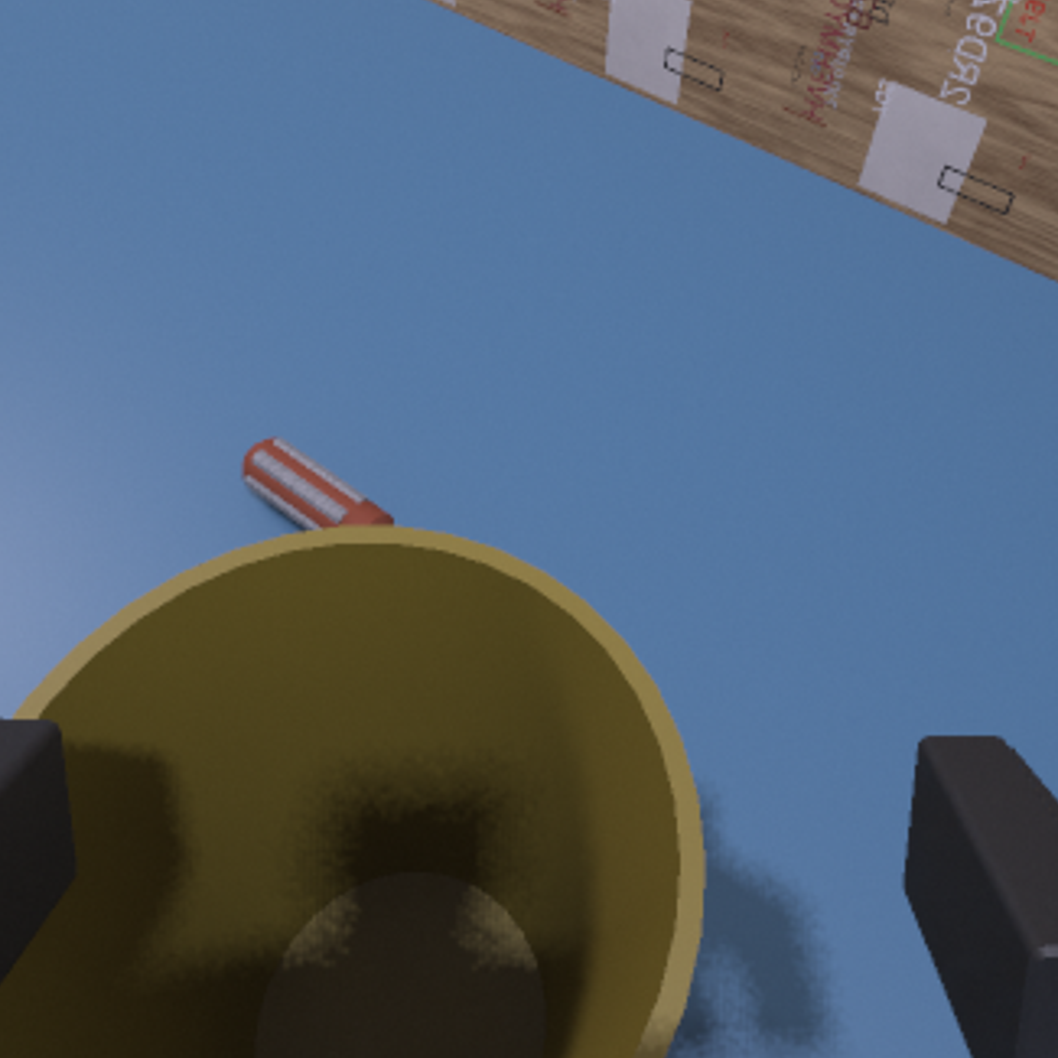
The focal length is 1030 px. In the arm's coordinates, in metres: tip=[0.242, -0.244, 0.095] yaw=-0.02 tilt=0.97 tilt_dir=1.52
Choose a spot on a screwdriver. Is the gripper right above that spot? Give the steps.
Screwdriver: at (307, 489)
Where the gripper would land if lowered vertically: (499, 1034)
Offset right in the picture ≈ -0.060 m
Offset up in the picture ≈ 0.120 m
Picture right, in the arm's axes = (cos(yaw), sin(yaw)) = (cos(-0.02), sin(-0.02)) = (1.000, -0.020)
Picture up, in the arm's axes = (-sin(yaw), cos(yaw)) = (0.020, 1.000)
Move = offset right * picture right + offset up * picture up = -0.060 * (1.000, -0.020) + 0.120 * (0.020, 1.000) = (-0.058, 0.121) m
New position = tip + move = (0.242, -0.244) + (-0.058, 0.121) = (0.184, -0.123) m
Length of the move = sqrt((-0.058)^2 + 0.121^2) = 0.134 m
Lined up (within 0.02 m)? 0.134 >= 0.02, so no
